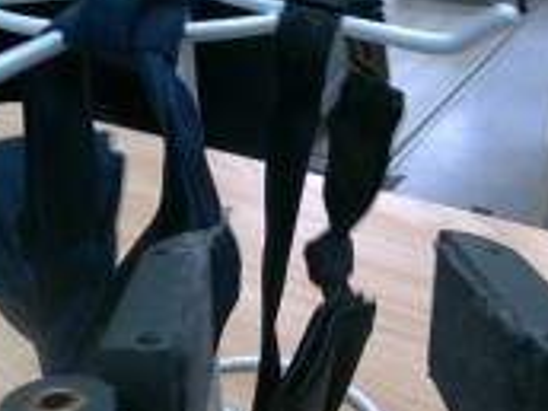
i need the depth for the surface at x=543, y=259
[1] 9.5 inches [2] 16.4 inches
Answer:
2
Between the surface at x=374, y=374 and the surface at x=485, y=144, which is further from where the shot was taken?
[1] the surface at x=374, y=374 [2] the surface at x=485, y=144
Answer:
2
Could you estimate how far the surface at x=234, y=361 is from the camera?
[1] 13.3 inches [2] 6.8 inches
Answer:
1
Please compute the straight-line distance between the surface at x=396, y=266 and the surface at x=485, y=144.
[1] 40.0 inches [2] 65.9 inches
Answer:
2
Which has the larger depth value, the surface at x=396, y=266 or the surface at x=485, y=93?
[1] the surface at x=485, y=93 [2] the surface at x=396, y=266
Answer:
1
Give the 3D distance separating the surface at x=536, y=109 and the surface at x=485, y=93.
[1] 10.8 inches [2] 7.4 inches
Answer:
2
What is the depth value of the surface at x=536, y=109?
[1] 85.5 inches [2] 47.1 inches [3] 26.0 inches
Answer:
1
